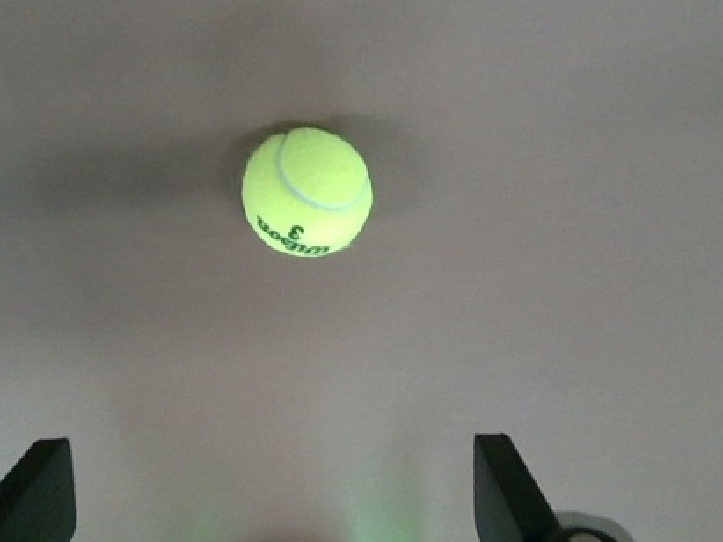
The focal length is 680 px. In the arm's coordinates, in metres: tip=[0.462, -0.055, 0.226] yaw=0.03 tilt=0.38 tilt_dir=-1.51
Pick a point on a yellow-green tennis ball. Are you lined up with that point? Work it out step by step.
Yellow-green tennis ball: pixel (305, 189)
Spot straight below the gripper: (286, 143)
Error right in the picture ≈ 0.009 m
Error up in the picture ≈ -0.015 m
Picture right, in the arm's axes = (cos(yaw), sin(yaw)) = (cos(0.03), sin(0.03)) = (1.000, 0.030)
Picture up, in the arm's axes = (-sin(yaw), cos(yaw)) = (-0.030, 1.000)
Move = error right * picture right + error up * picture up = 0.009 * (1.000, 0.030) + (-0.015) * (-0.030, 1.000) = (0.009, -0.015) m
Goal = tip + move = (0.462, -0.055) + (0.009, -0.015) = (0.471, -0.070) m
Length of the move = sqrt(0.009^2 + (-0.015)^2) = 0.017 m
Lined up (within 0.02 m)? 0.017 < 0.02, so yes
